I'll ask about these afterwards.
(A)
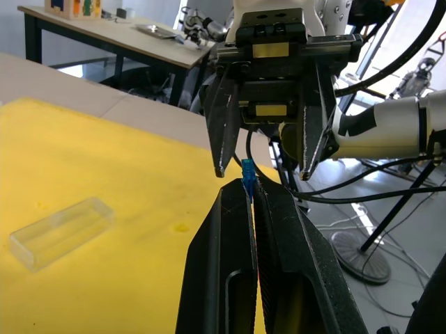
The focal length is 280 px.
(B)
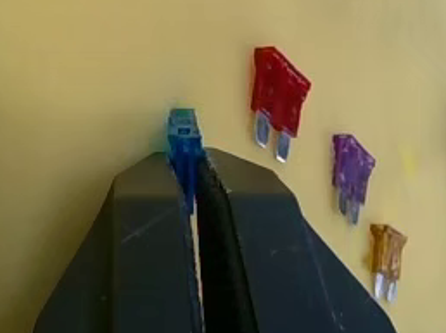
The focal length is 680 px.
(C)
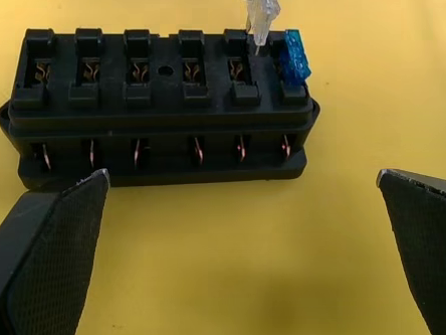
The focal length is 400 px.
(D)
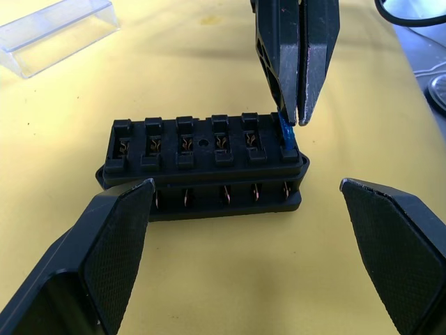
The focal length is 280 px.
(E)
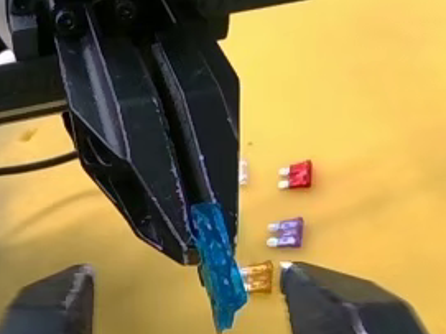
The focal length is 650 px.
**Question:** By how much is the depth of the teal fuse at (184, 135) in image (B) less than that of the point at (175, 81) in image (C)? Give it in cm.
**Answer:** 2.1

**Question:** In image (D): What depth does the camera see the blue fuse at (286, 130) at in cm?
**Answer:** 12.7

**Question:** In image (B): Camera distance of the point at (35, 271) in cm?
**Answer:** 8.4

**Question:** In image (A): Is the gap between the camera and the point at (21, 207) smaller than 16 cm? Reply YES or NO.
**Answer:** NO

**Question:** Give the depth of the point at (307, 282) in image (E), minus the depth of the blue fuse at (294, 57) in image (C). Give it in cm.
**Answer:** -3.0

